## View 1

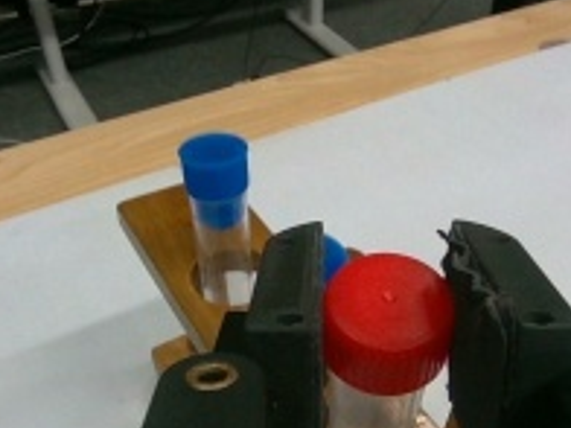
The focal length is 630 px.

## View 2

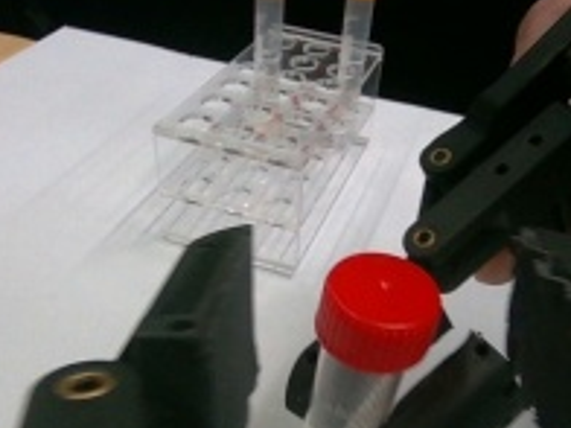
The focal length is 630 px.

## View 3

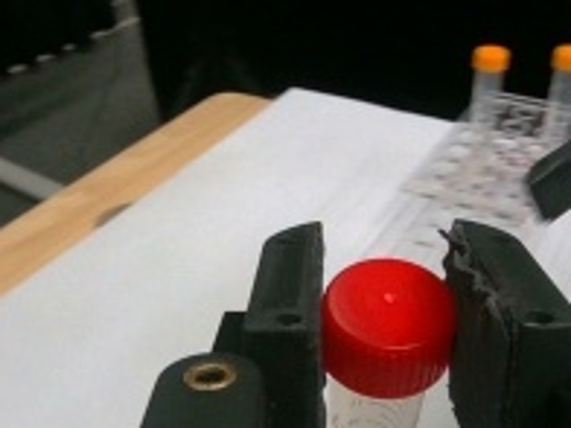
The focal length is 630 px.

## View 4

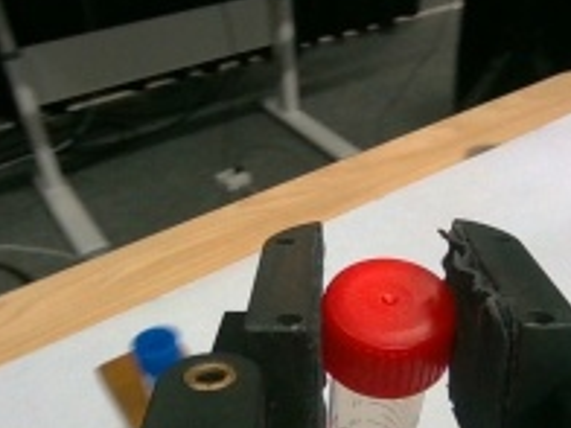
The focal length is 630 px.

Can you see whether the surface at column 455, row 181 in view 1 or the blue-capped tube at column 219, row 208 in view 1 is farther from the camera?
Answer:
the surface at column 455, row 181 in view 1
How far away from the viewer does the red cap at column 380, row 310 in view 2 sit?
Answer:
roughly 4.1 inches
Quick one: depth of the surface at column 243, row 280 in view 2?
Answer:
roughly 3.8 inches
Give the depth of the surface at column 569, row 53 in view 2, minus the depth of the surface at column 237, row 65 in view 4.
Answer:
-88.8 inches
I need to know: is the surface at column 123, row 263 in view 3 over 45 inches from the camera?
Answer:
no
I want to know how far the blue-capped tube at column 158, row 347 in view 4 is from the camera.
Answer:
roughly 8.7 inches
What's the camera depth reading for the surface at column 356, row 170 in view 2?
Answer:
roughly 17.1 inches
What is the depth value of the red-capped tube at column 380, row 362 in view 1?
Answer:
roughly 3.4 inches
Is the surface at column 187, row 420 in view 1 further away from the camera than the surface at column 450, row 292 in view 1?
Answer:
no
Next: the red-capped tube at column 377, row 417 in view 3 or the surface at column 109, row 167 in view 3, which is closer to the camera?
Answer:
the red-capped tube at column 377, row 417 in view 3
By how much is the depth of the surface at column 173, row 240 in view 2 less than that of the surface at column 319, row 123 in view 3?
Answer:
10.3 inches
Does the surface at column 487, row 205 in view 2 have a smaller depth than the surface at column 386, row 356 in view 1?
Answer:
no
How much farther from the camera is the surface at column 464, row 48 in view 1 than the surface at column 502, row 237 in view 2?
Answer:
14.6 inches
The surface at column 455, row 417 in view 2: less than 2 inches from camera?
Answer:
no
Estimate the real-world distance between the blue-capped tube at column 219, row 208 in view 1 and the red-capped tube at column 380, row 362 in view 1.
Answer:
roughly 3.1 inches
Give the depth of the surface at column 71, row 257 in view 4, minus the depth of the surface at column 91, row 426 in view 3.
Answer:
46.5 inches
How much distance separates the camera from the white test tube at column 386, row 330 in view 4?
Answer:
roughly 3.5 inches
